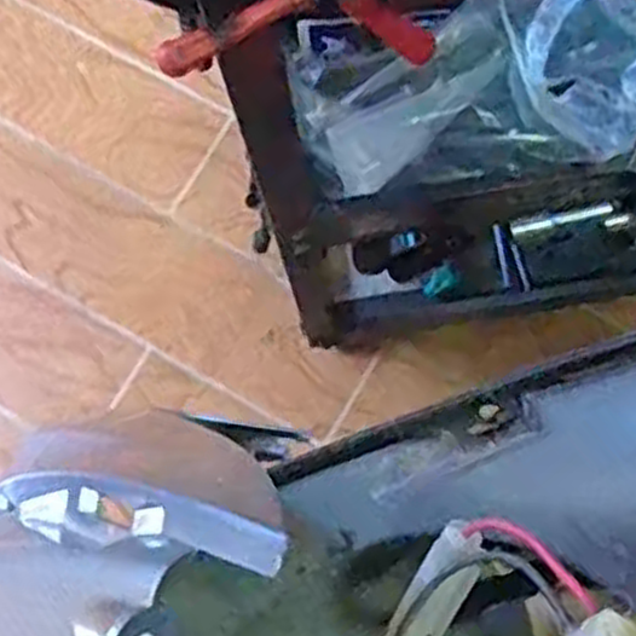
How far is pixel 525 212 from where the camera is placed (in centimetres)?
66.9

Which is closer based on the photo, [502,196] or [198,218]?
[502,196]

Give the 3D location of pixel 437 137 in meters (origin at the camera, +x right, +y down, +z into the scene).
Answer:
(0.084, -0.127, 0.656)

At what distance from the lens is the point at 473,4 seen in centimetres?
65.7

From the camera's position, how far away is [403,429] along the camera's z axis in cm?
34.2

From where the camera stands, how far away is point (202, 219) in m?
1.159

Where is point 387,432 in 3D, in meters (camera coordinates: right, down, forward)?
(0.026, 0.043, 0.347)

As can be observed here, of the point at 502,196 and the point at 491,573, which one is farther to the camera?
the point at 502,196

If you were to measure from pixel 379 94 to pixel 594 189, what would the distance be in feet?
0.549

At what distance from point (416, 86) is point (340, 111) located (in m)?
0.057

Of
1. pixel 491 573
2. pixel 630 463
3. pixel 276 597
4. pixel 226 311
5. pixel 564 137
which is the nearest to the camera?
pixel 630 463

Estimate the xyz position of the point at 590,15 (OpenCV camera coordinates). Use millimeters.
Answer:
(192, -213, 655)

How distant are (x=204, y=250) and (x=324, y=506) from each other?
0.821m

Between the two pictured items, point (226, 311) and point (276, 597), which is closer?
point (276, 597)

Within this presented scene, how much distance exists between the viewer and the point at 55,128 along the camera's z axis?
3.996ft

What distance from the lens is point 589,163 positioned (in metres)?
0.636

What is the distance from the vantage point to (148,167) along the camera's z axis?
3.879 ft

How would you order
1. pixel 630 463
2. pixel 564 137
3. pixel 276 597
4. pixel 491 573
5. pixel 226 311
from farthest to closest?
1. pixel 226 311
2. pixel 564 137
3. pixel 276 597
4. pixel 491 573
5. pixel 630 463

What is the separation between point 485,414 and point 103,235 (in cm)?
91.3

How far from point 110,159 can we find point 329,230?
59.3cm

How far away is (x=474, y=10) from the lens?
2.154 ft

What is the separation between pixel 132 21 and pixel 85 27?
0.060m

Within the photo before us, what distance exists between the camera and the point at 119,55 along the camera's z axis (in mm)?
1223
